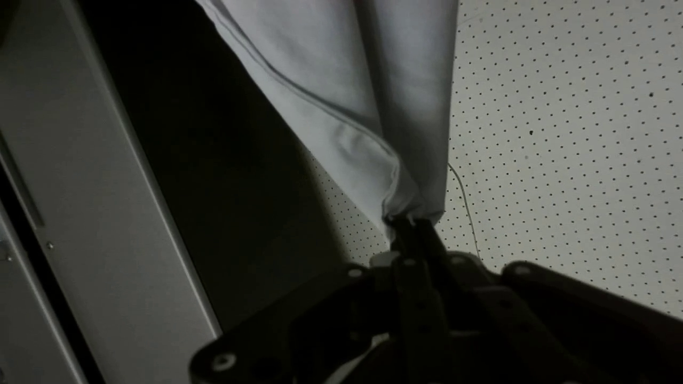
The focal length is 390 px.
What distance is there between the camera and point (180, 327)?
731 mm

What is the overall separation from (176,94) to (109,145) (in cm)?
18.1

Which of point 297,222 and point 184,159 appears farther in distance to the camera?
point 297,222

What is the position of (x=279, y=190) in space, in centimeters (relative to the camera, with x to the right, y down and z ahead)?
(-16.5, -1.0, 100.2)

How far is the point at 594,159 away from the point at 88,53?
0.978 m

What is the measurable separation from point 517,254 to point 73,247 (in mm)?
973

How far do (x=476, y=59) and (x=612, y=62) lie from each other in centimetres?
24.7

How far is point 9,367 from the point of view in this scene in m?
0.955

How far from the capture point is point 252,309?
30.78 inches

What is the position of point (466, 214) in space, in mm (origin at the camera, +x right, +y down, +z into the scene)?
(293, 48, 937)

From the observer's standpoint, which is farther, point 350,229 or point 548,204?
point 350,229

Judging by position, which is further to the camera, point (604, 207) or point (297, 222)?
point (297, 222)

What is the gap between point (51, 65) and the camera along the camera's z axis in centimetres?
73.4

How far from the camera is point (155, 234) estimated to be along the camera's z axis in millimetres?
705

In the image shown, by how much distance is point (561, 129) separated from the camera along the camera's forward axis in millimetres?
805

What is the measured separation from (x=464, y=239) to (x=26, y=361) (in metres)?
1.068

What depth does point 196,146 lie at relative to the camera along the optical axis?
0.814m

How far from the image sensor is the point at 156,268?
0.724 meters

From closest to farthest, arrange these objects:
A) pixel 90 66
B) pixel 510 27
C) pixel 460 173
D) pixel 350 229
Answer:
pixel 90 66, pixel 510 27, pixel 460 173, pixel 350 229

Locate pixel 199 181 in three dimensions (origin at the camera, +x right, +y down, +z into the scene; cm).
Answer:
(-29.1, -2.8, 78.9)

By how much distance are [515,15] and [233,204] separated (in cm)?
69.8

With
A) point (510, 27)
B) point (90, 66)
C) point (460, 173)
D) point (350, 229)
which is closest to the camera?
point (90, 66)

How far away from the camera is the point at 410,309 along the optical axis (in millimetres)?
95
